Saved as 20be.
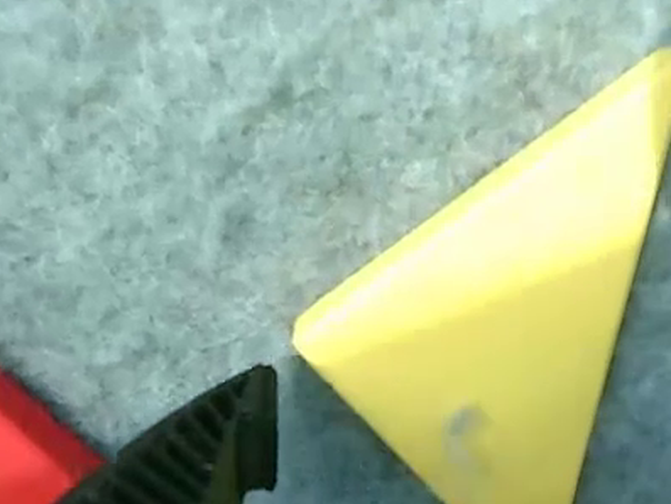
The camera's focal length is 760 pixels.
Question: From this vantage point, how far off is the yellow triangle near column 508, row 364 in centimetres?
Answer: About 11.8 centimetres.

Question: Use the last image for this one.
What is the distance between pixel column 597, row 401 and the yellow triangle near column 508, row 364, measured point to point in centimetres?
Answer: About 1.6 centimetres.

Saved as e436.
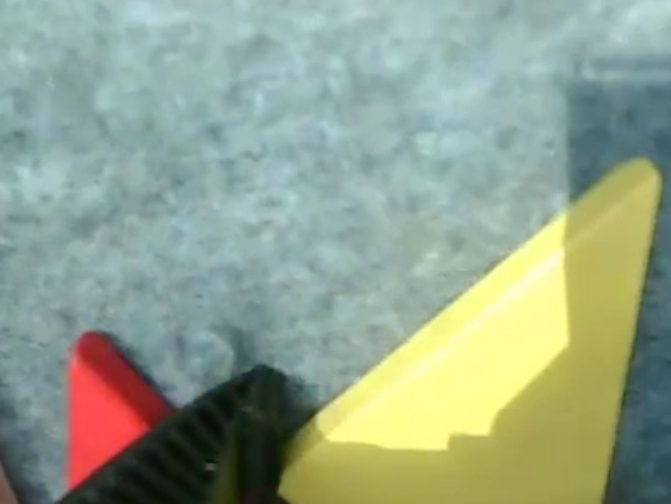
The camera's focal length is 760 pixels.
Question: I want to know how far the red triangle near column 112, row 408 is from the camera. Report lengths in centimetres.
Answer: About 10.6 centimetres.

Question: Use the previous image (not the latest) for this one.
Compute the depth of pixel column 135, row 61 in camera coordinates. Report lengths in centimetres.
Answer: About 11.1 centimetres.

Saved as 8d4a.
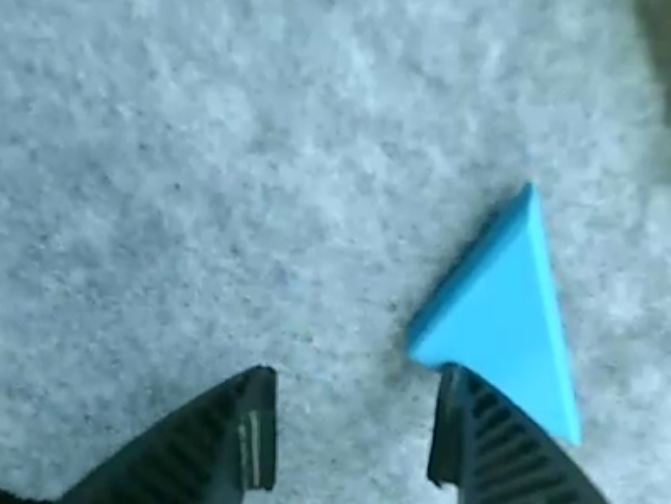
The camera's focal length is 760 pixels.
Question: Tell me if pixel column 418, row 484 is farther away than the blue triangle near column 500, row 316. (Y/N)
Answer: Y.

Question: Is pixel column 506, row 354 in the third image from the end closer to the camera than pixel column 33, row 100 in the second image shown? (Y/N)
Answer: N.

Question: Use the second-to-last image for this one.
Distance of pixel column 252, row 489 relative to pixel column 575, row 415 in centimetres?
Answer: About 4.6 centimetres.

